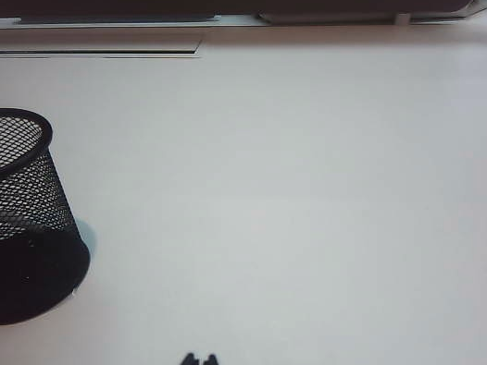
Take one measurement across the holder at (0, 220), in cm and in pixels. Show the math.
Physical size ≈ 12.8 cm
Opposite edges: (14, 109), (14, 322)
Size in pixels = 322 − 109 = 213 px
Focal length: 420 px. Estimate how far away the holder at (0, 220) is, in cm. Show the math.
Distance from the camera = focal length × physical size / size in pixels = 420 × 12.8 / 213 = 25.2 cm
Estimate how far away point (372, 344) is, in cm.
23.1
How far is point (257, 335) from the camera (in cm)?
23.8
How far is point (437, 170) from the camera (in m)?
0.361
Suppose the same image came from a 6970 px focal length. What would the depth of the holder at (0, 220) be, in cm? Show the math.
Distance from the camera = focal length × physical size / size in pixels = 6970 × 12.8 / 213 = 418.9 cm
